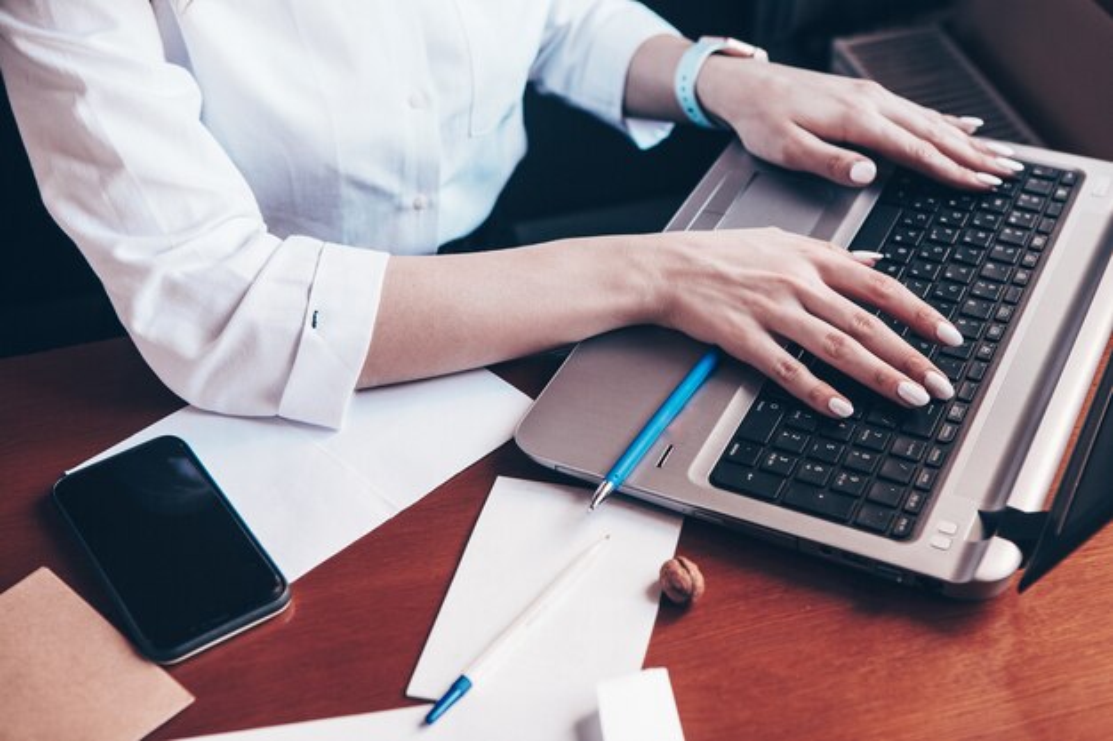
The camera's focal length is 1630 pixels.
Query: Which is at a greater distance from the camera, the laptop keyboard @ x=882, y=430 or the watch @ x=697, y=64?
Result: watch
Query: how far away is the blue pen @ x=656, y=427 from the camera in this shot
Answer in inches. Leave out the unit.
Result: 35.9
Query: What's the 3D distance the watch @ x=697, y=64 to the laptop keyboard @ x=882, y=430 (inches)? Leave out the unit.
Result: 15.2
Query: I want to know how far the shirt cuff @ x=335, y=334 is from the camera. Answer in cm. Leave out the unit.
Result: 95.7
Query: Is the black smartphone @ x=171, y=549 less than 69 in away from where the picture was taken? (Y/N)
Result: Y
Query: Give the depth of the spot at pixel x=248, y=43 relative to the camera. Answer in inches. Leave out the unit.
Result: 40.4
